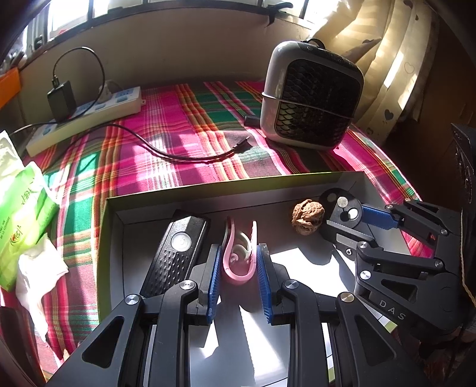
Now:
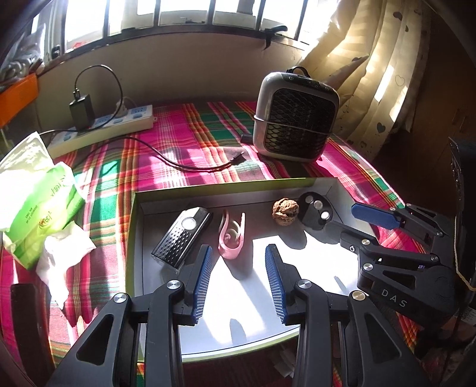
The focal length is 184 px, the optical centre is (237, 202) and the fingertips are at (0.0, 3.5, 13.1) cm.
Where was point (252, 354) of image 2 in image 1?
out of view
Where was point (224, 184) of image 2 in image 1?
[227, 182]
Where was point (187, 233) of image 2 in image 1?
[182, 257]
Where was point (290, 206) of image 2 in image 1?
[316, 211]
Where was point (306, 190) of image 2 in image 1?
[330, 186]
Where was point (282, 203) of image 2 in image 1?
[305, 207]
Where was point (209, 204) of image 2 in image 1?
[208, 208]
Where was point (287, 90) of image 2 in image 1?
[305, 62]
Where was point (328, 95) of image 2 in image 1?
[351, 72]
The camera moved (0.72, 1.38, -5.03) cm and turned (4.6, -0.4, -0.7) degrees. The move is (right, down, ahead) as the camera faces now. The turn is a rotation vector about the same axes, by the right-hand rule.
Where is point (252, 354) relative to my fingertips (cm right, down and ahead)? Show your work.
In image 1: out of view, so can't triangulate
Depth ≈ 10.9 cm
Right of the camera ≈ 1.2 cm
Down from the camera ≈ 12.2 cm
Offset = (right, down, depth) - fingertips = (1.2, 12.2, 10.9) - (0.0, 3.5, 13.1) = (1.2, 8.7, -2.2) cm
Between the fingers? no
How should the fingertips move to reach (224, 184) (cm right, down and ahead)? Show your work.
In image 1: (227, 182)
Lens distortion: small
With the camera's turn undone = (227, 182) rotated by (-4.6, 0.4, 0.7) degrees = (228, 197)
Parallax in y = 197 - 184 = 13 px
Pixels from centre = 197 - 202 = -5 px
Depth = (focal length * move down - pixels from centre * move ahead) / parallax = (184 * 1.38 - (-5) * (-5.03)) / 13 = (253.92 - 25.15) / 13 = 228.77 / 13 = 17.6 cm
Right of the camera = (x - centre x) * depth / focal length = (224 - 237) * 17.6 / 184 = -1.2 cm
Down from the camera = (y - centre y) * depth / focal length = (184 - 202) * 17.6 / 184 = -1.7 cm
Offset = (right, down, depth) - fingertips = (-1.2, -1.7, 17.6) - (0.0, 3.5, 13.1) = (-1.2, -5.2, 4.5) cm
Between the fingers? no
